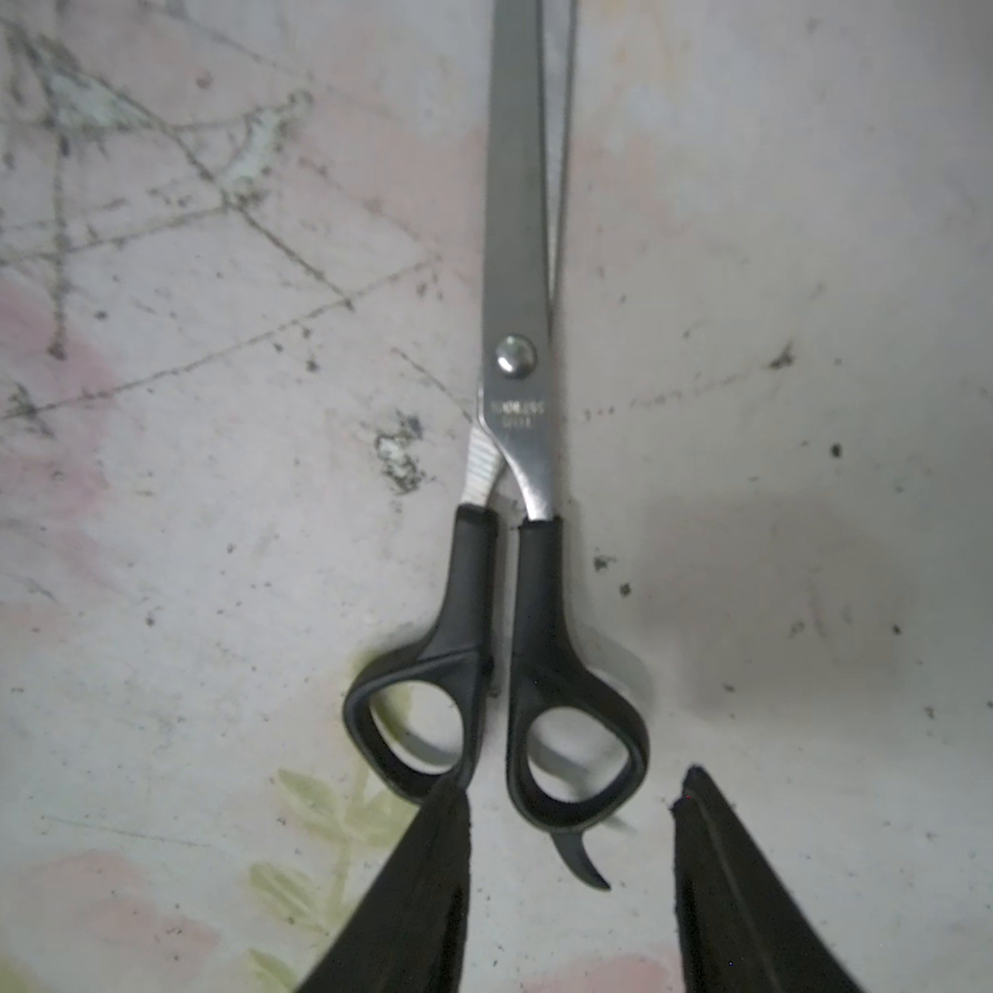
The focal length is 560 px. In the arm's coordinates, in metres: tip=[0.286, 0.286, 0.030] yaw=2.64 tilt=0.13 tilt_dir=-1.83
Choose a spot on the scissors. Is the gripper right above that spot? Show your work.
Scissors: at (444, 659)
Spot straight below the gripper: (572, 728)
Gap right in the image ≈ -0.024 m
Gap up in the image ≈ 0.018 m
Image right, in the arm's axes = (cos(yaw), sin(yaw)) = (cos(2.64), sin(2.64)) = (-0.877, 0.481)
Image up, in the arm's axes = (-sin(yaw), cos(yaw)) = (-0.481, -0.877)
Move = gap right · image right + gap up · image up = -0.024 · (-0.877, 0.481) + 0.018 · (-0.481, -0.877) = (0.012, -0.027) m
New position = tip + move = (0.286, 0.286) + (0.012, -0.027) = (0.298, 0.259) m
Length of the move = √(0.012² + (-0.027)²) = 0.030 m
Lined up (within 0.02 m)? 0.030 ≥ 0.02, so no
